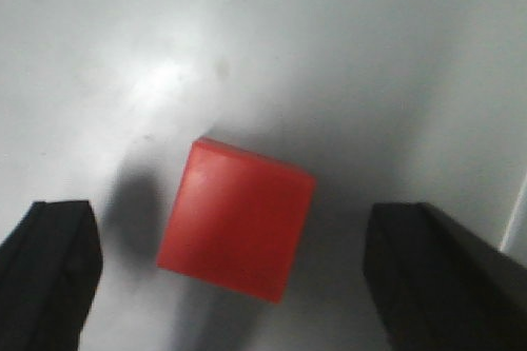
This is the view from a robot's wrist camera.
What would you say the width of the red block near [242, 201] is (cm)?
about 3.3 centimetres
